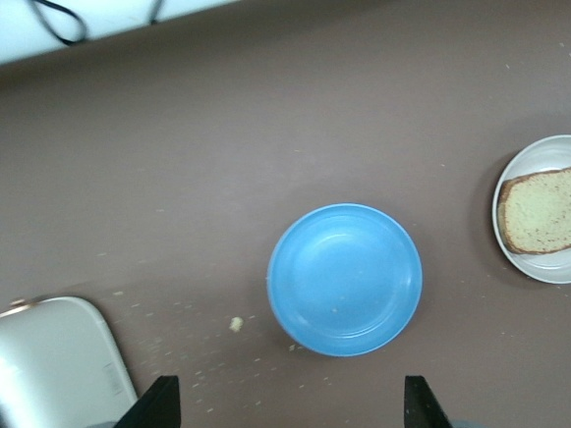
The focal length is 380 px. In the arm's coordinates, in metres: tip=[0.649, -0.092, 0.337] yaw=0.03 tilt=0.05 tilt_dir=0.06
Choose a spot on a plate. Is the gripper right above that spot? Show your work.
Plate: at (344, 280)
Spot straight below the gripper: (296, 266)
Error right in the picture ≈ 0.062 m
Error up in the picture ≈ -0.021 m
Picture right, in the arm's axes = (cos(yaw), sin(yaw)) = (cos(0.03), sin(0.03)) = (1.000, 0.030)
Picture up, in the arm's axes = (-sin(yaw), cos(yaw)) = (-0.030, 1.000)
Move = error right * picture right + error up * picture up = 0.062 * (1.000, 0.030) + (-0.021) * (-0.030, 1.000) = (0.063, -0.019) m
New position = tip + move = (0.649, -0.092) + (0.063, -0.019) = (0.712, -0.111) m
Length of the move = sqrt(0.063^2 + (-0.019)^2) = 0.066 m
Lined up (within 0.02 m)? 0.066 >= 0.02, so no
